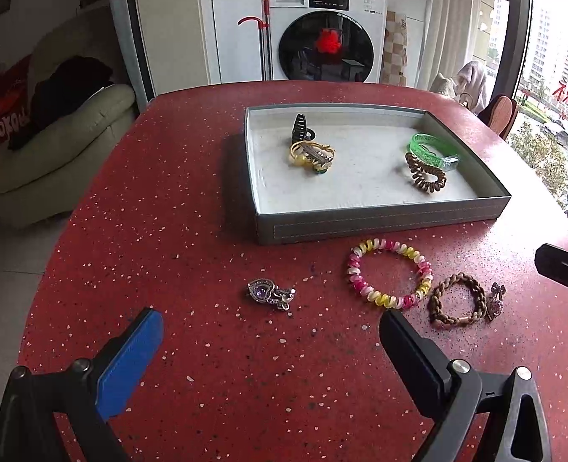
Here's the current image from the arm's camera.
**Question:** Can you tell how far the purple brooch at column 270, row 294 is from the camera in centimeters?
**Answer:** 17.7

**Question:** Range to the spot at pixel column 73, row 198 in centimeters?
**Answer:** 83.8

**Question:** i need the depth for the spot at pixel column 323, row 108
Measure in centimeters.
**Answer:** 33.4

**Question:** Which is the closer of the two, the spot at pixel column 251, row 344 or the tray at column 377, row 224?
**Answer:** spot at pixel column 251, row 344

